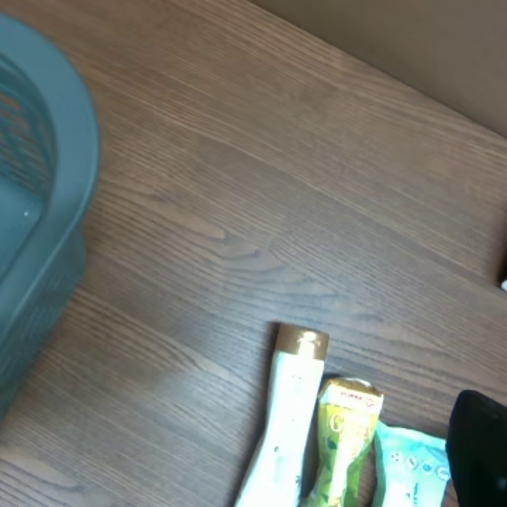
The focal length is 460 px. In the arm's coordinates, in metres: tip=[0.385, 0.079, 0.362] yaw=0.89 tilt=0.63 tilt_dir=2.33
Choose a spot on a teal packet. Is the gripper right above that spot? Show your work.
Teal packet: at (413, 459)
Going straight down, the gripper lands at: (162, 350)
Offset right in the picture ≈ 0.240 m
Offset up in the picture ≈ -0.101 m
Picture right, in the arm's axes = (cos(yaw), sin(yaw)) = (cos(0.89), sin(0.89)) = (0.629, 0.777)
Picture up, in the arm's axes = (-sin(yaw), cos(yaw)) = (-0.777, 0.629)
Move = offset right × picture right + offset up × picture up = 0.240 × (0.629, 0.777) + (-0.101) × (-0.777, 0.629) = (0.229, 0.123) m
Goal = tip + move = (0.385, 0.079) + (0.229, 0.123) = (0.614, 0.202) m
Length of the move = √(0.229² + 0.123²) = 0.260 m
Lined up (within 0.02 m)? 0.260 ≥ 0.02, so no
